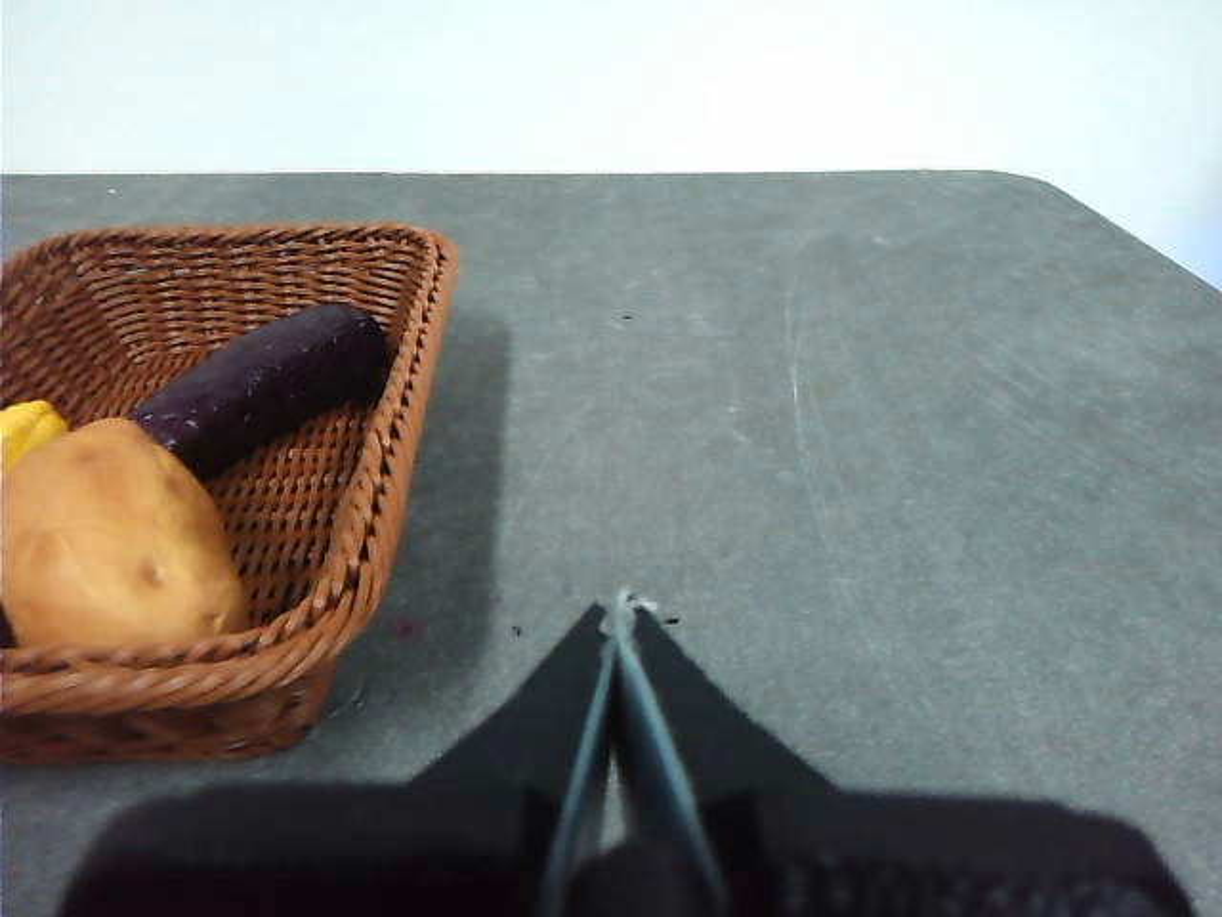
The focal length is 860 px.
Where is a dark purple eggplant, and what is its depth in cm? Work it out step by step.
Position in the image: (270, 383)
Opposite edges: (239, 336), (287, 432)
Size in the image = √((287 - 239)² + (432 - 336)²) = 107 px
Actual size ≈ 4.2 cm
Depth = focal length × actual size / size in the image = 860 × 4.2 / 107 = 33.8 cm
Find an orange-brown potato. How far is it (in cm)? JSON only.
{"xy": [105, 541], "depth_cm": 22.5}
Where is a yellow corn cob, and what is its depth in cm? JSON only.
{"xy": [23, 432], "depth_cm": 29.1}
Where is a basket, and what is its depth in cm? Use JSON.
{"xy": [392, 449], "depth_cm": 26.6}
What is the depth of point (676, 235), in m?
0.597
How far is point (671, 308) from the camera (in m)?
0.500
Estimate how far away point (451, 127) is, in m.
0.674
